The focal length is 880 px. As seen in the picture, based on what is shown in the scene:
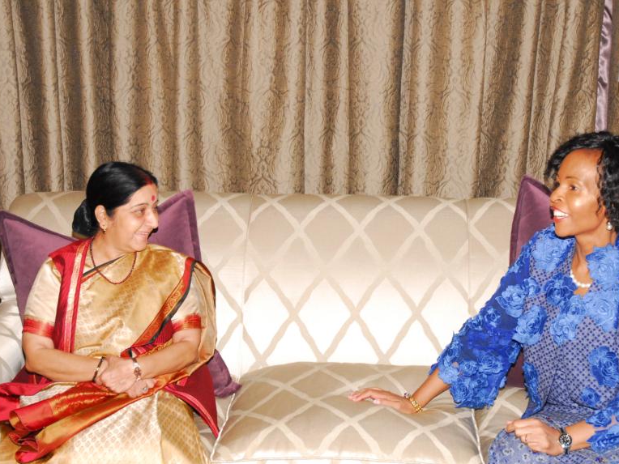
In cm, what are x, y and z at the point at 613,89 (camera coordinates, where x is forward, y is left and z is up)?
(358, -124, 58)

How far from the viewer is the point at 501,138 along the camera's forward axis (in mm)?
3661

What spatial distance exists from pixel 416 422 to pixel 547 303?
458 millimetres

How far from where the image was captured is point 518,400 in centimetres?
247

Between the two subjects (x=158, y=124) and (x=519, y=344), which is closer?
(x=519, y=344)

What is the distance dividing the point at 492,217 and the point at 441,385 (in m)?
0.61

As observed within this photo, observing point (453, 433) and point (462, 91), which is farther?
point (462, 91)

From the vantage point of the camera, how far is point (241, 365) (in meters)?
2.70

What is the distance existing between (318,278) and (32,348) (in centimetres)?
84

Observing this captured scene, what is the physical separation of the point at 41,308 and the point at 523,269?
1.28m

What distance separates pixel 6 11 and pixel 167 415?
217 centimetres

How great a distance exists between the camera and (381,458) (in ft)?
7.15

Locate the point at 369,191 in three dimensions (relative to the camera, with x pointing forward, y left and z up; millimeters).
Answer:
(3776, -255, 173)

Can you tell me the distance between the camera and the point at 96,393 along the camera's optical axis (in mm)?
2263

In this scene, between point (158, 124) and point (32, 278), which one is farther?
point (158, 124)

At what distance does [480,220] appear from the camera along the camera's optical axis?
8.91 feet

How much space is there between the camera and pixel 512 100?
3604mm

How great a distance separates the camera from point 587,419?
207 centimetres

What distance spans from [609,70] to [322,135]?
121cm

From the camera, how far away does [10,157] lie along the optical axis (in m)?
3.80

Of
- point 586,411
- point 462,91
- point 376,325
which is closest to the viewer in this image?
point 586,411

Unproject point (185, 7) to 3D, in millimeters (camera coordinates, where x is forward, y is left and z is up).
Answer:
(3617, 501, 911)

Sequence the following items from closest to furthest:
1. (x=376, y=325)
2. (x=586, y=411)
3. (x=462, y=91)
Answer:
(x=586, y=411)
(x=376, y=325)
(x=462, y=91)
